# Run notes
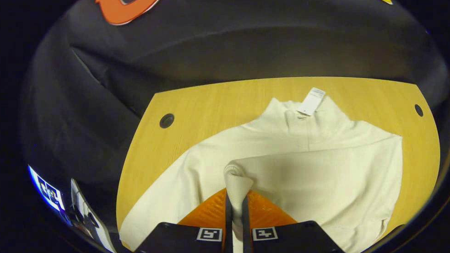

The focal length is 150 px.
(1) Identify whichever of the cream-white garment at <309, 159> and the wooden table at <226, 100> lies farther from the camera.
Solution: the wooden table
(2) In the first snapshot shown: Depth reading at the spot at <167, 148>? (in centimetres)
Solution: 38.3 cm
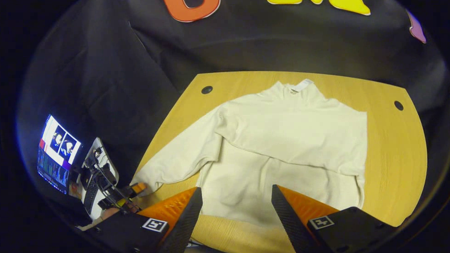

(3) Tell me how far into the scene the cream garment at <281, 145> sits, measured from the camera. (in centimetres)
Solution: 38.7 cm
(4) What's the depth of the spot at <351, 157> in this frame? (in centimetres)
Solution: 27.7 cm
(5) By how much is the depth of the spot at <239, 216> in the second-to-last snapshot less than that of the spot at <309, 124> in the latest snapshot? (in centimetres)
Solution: 30.1 cm
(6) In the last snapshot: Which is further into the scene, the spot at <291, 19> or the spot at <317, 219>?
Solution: the spot at <291, 19>
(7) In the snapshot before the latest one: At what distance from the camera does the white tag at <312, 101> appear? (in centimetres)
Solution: 30.8 cm
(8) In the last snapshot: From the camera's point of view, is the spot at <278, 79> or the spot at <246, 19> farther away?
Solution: the spot at <278, 79>
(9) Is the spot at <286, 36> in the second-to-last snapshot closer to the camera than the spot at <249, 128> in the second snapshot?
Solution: yep
